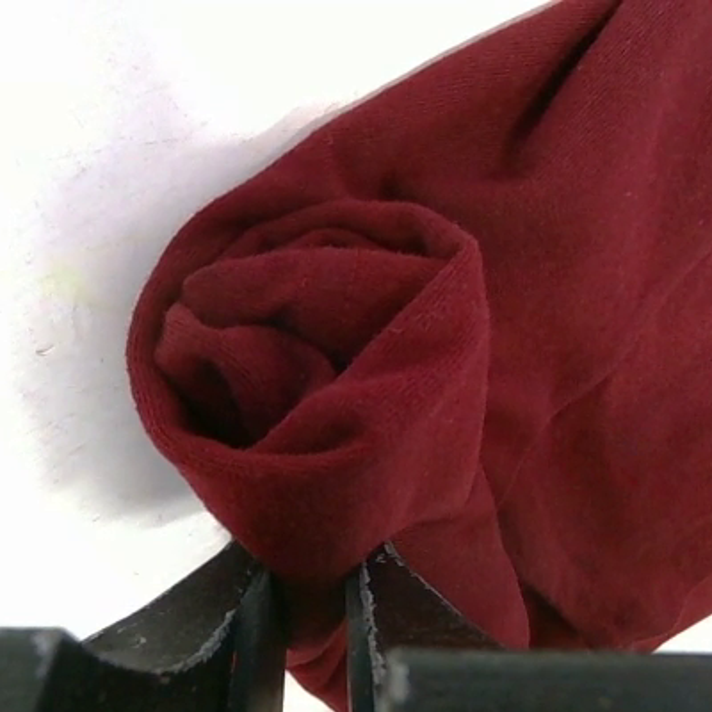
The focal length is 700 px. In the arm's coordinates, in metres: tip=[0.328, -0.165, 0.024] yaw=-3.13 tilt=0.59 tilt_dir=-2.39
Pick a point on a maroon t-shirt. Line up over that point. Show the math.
Maroon t-shirt: at (559, 324)
Going straight down, the gripper lands at: (300, 485)
Error right in the image ≈ 0.058 m
Error up in the image ≈ 0.034 m
Image right, in the arm's axes = (cos(yaw), sin(yaw)) = (cos(-3.13), sin(-3.13)) = (-1.000, -0.012)
Image up, in the arm's axes = (-sin(yaw), cos(yaw)) = (0.012, -1.000)
Move = error right × image right + error up × image up = 0.058 × (-1.000, -0.012) + 0.034 × (0.012, -1.000) = (-0.058, -0.035) m
Goal = tip + move = (0.328, -0.165) + (-0.058, -0.035) = (0.270, -0.200) m
Length of the move = √((-0.058)² + (-0.035)²) = 0.068 m
Lined up already (within 0.02 m)? 0.068 ≥ 0.02, so no
